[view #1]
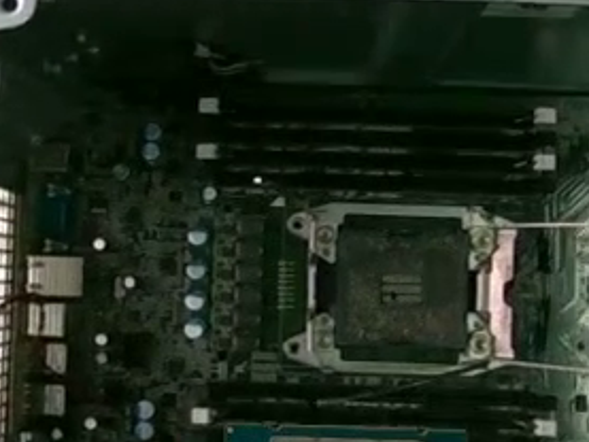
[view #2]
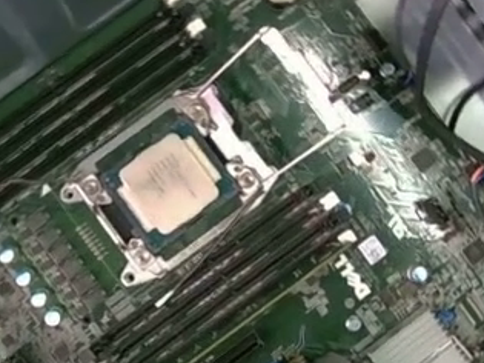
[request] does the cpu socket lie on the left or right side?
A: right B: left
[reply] B
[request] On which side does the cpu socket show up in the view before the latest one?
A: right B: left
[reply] A
